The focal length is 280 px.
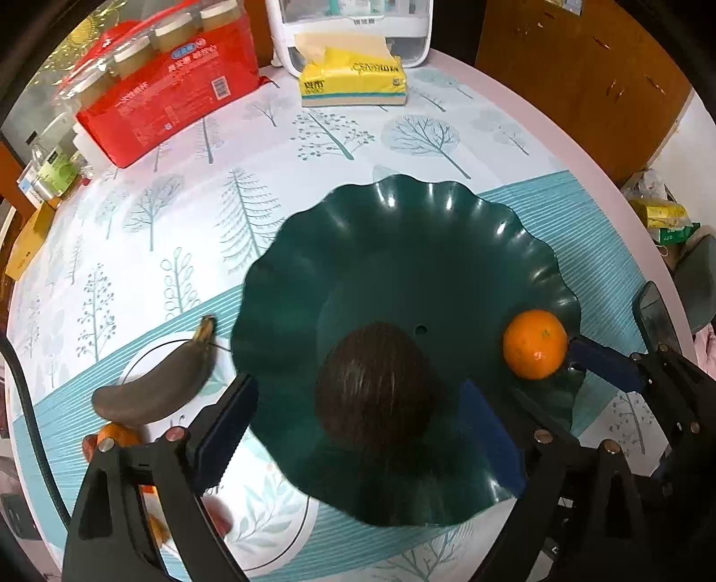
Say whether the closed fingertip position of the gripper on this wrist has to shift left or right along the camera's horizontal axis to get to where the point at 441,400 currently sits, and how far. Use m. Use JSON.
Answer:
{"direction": "right", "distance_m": 0.053}

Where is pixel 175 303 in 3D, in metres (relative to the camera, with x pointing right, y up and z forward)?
(-0.153, 0.000, 0.197)

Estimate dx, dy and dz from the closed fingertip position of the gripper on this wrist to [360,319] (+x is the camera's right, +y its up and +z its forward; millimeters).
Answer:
(3, 24, 51)

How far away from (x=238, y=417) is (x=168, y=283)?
0.180 metres

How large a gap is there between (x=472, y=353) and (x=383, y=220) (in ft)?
0.379

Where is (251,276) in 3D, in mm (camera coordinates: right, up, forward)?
(-69, 18, 172)

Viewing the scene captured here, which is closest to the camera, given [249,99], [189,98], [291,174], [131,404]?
[131,404]

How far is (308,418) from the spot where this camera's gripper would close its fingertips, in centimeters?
5.0

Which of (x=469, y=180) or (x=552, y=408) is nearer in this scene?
(x=552, y=408)

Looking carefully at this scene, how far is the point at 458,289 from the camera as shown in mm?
185

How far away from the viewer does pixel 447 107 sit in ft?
0.947

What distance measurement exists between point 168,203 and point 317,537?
34.5 cm

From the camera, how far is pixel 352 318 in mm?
182

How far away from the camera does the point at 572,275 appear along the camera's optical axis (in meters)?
0.195

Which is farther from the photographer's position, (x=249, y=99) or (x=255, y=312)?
(x=249, y=99)

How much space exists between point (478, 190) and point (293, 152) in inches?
7.57

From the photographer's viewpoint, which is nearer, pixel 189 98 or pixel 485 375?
pixel 485 375

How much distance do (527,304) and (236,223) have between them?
0.815 feet

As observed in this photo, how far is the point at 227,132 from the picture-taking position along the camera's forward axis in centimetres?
28.6

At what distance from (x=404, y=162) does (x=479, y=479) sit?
0.272 meters

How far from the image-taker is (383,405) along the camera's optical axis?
12.0cm

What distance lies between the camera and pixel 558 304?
6.45 inches

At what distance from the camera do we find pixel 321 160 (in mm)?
249

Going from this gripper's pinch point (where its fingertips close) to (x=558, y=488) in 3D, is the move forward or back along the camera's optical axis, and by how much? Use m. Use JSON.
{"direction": "back", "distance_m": 0.087}

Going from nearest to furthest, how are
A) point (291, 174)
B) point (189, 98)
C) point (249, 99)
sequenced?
point (291, 174) → point (189, 98) → point (249, 99)

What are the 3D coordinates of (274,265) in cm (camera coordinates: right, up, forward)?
(-5.5, 2.6, 18.0)

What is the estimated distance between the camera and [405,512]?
121 mm
